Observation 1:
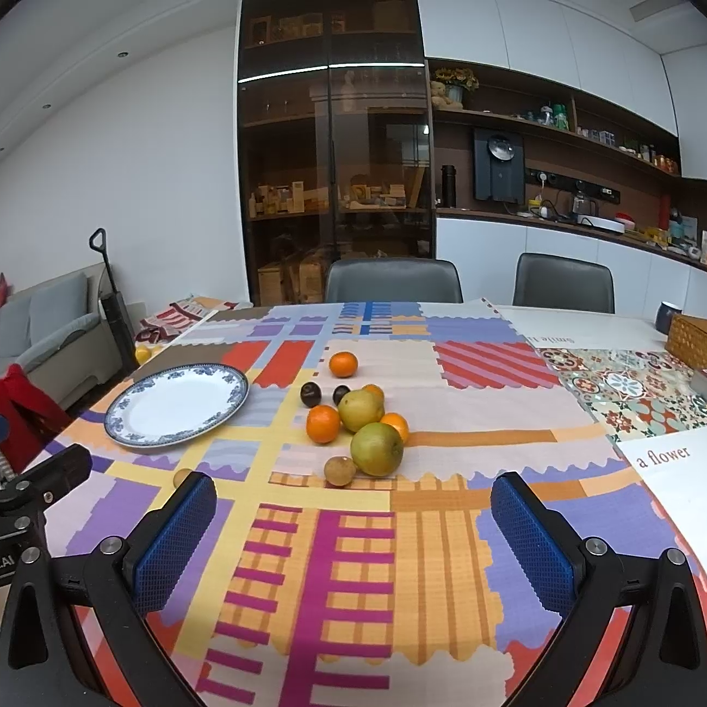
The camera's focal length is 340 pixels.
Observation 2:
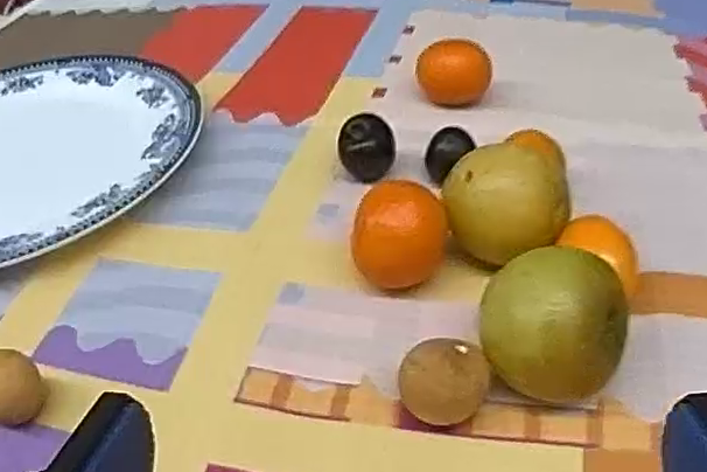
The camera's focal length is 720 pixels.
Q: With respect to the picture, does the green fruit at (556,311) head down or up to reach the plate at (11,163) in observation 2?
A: up
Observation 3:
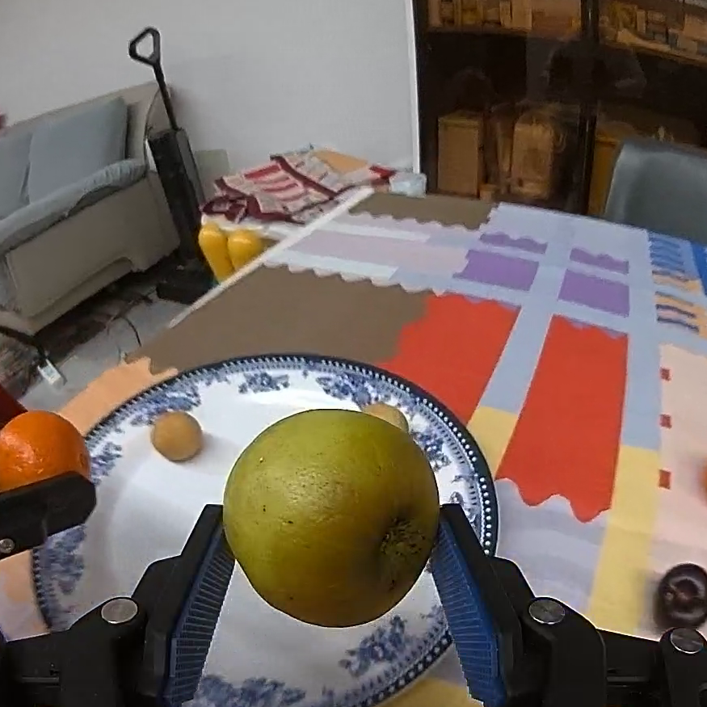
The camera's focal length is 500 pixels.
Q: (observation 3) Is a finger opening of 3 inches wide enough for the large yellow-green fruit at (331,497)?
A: yep
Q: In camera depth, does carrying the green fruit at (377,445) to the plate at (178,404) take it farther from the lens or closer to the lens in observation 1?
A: farther
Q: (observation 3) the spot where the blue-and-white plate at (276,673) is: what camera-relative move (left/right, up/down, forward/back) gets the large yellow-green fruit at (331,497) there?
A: 0.8 inches left; 3.2 inches down; 2.5 inches forward
